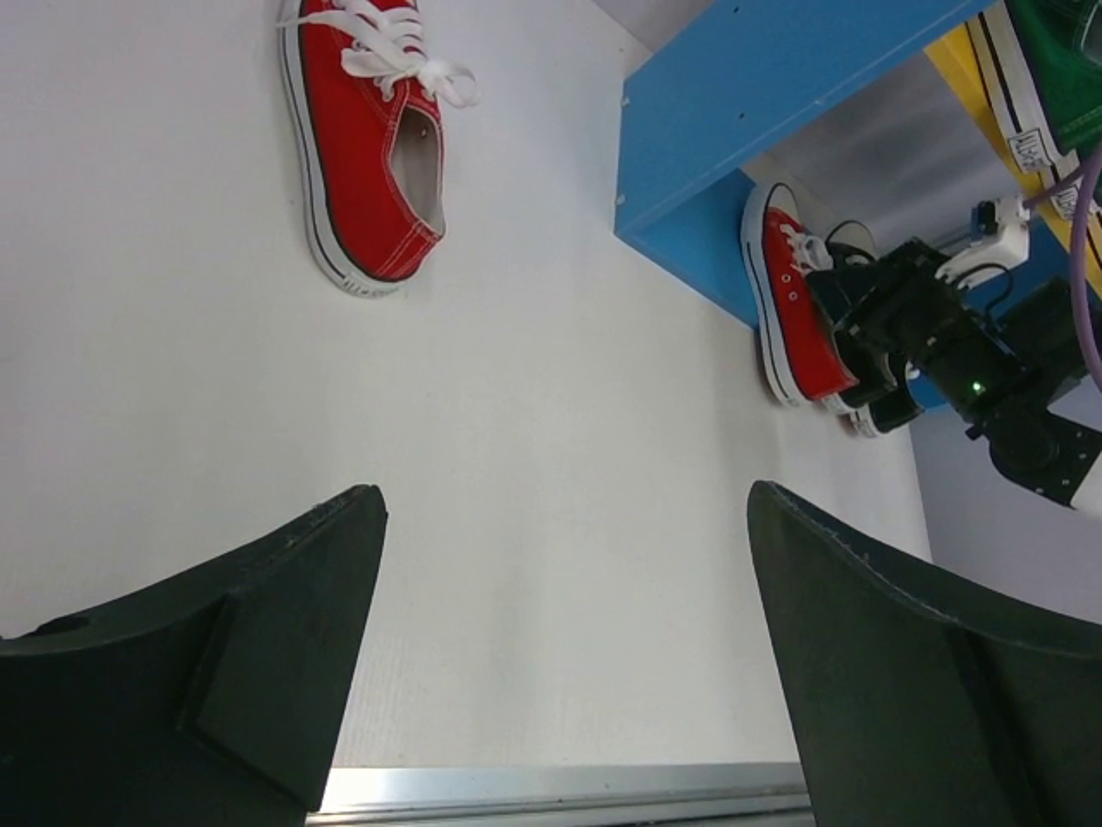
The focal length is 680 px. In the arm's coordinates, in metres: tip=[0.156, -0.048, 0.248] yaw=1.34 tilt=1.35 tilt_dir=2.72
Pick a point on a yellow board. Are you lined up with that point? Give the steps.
Yellow board: at (954, 59)
Where the gripper would land if it went straight down: (239, 608)
Offset right in the picture ≈ 0.292 m
Offset up in the picture ≈ 0.340 m
Picture right, in the arm's axes = (cos(yaw), sin(yaw)) = (cos(1.34), sin(1.34)) = (0.229, 0.973)
Picture up, in the arm's axes = (-sin(yaw), cos(yaw)) = (-0.973, 0.229)
Move = offset right × picture right + offset up × picture up = 0.292 × (0.229, 0.973) + 0.340 × (-0.973, 0.229) = (-0.264, 0.362) m
Goal = tip + move = (0.156, -0.048) + (-0.264, 0.362) = (-0.108, 0.314) m
Distance to move = √((-0.264)² + 0.362²) = 0.448 m
Lined up (within 0.02 m)? 0.448 ≥ 0.02, so no
